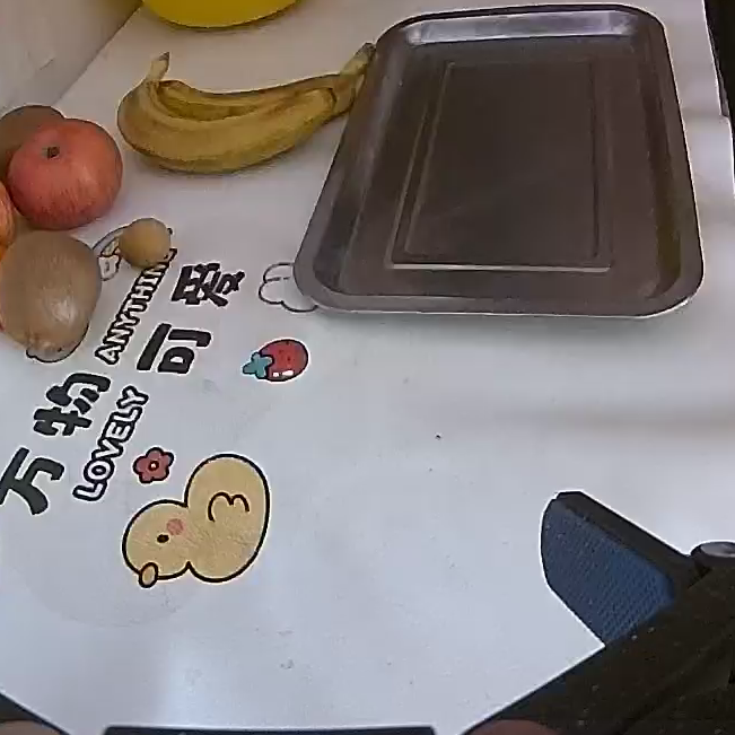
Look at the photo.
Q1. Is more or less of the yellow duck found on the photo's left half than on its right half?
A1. More.

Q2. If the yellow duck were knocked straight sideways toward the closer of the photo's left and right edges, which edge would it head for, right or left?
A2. Left.

